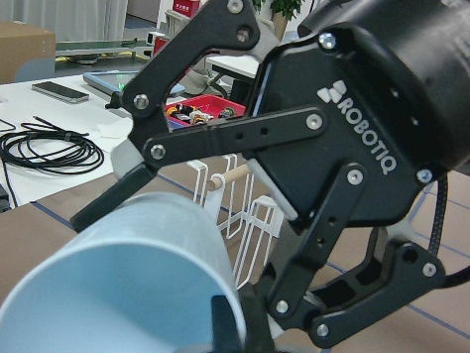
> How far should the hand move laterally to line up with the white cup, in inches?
2.1 left
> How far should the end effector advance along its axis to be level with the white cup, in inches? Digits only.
1.8
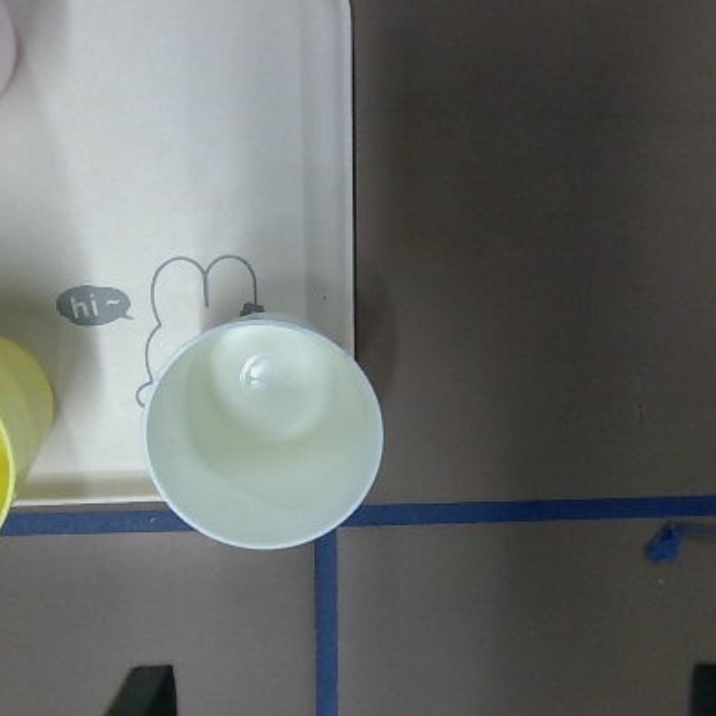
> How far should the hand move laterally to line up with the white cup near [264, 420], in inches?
2.4 left
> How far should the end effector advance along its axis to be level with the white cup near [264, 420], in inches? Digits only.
7.8
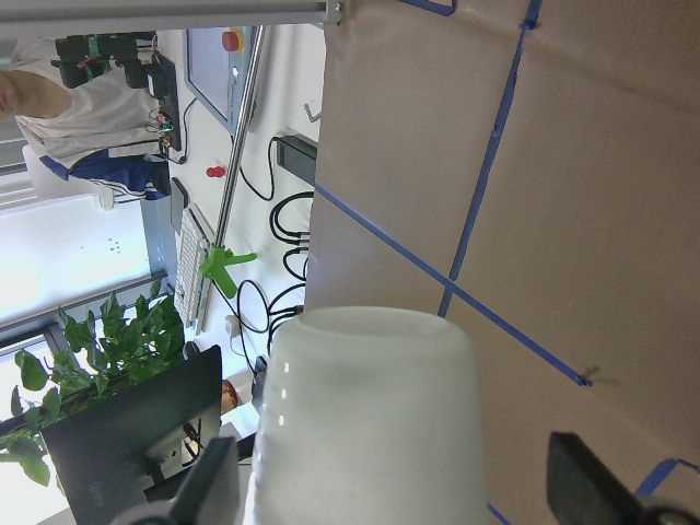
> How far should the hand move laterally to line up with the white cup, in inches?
0.3 left
